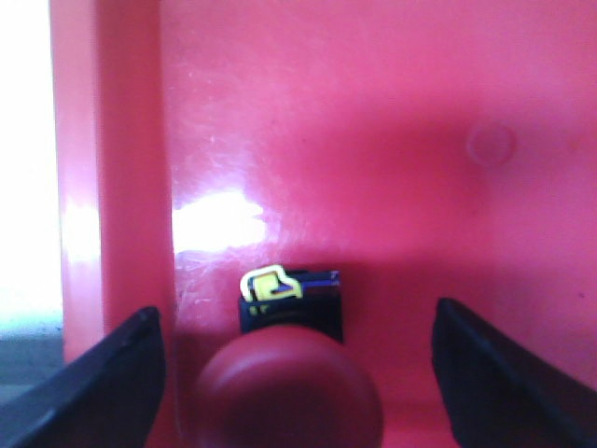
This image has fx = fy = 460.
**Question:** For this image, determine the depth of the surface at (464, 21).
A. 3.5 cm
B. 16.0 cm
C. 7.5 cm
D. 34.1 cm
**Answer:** B. 16.0 cm

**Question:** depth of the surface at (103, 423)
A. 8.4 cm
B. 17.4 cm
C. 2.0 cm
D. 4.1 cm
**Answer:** A. 8.4 cm

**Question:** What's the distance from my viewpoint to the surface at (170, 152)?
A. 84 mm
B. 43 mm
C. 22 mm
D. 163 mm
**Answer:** D. 163 mm

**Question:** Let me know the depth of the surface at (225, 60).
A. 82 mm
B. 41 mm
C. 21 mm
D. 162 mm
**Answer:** D. 162 mm

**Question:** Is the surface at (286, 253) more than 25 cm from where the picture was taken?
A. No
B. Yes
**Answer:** A. No

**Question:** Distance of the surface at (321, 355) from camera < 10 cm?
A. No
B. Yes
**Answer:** B. Yes

